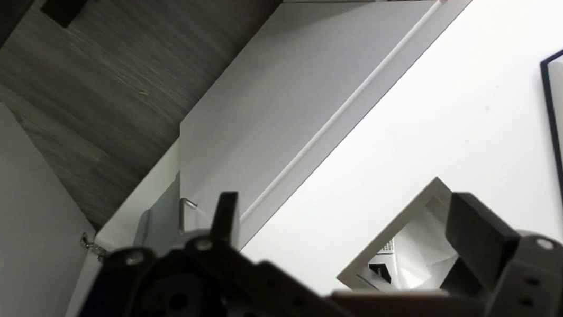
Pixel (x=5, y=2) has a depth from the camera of 40 cm.
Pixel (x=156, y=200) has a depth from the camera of 125 cm.
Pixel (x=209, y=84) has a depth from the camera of 128 cm.
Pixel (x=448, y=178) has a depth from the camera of 46 cm.
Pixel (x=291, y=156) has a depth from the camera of 47 cm.
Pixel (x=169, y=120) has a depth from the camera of 130 cm.
